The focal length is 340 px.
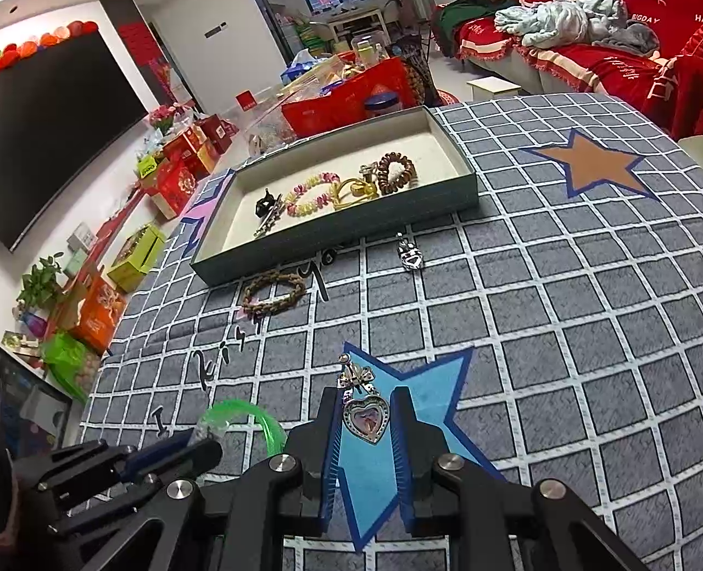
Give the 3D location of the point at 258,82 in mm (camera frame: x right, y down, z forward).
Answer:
(-1317, -2880, 4023)

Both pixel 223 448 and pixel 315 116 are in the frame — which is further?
pixel 315 116

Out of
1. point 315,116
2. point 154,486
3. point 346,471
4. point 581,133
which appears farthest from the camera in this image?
point 315,116

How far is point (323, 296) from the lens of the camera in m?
0.28

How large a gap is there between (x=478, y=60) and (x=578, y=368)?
2.43 m

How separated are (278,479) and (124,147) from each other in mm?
3102

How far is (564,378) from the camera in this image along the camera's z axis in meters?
0.16

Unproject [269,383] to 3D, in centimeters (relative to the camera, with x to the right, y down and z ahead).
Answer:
(-6.1, 7.1, 23.6)

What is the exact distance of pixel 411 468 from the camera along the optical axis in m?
0.07

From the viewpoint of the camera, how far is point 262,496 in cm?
6.4

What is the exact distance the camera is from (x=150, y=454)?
0.467 ft

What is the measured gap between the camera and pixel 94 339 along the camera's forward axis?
48.81 inches

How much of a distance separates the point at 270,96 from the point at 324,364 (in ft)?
3.24

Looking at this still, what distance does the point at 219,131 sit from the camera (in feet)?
8.92

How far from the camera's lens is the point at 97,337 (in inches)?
49.43

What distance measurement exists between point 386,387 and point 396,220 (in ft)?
0.50

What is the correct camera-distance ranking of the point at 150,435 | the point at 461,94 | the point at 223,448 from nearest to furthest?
the point at 223,448, the point at 150,435, the point at 461,94

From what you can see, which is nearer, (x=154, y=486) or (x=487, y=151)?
(x=154, y=486)

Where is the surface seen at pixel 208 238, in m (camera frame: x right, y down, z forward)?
(-0.167, -0.057, 0.370)

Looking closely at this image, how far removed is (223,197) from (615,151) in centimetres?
49.8

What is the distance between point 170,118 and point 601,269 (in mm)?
3331

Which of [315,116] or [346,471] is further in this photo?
[315,116]

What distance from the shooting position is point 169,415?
248 millimetres
